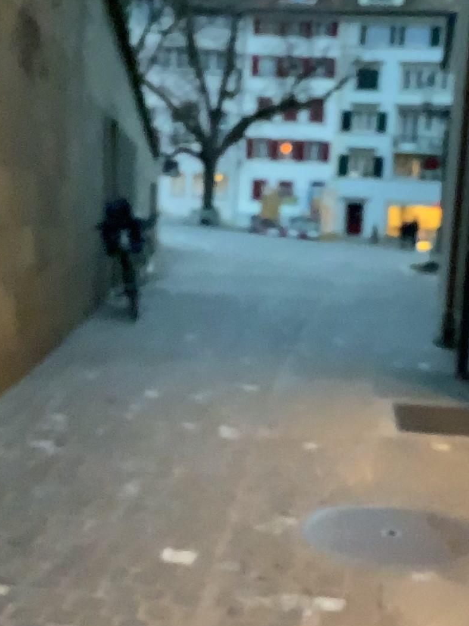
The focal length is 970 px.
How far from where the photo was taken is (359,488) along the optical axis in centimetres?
425

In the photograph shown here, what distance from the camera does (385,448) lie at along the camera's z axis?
484 cm

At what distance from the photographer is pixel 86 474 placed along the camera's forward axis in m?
4.17

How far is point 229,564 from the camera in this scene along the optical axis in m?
3.34

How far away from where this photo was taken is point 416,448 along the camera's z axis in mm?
4875

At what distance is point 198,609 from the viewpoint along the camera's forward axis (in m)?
2.97

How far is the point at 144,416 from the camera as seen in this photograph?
5.03 m
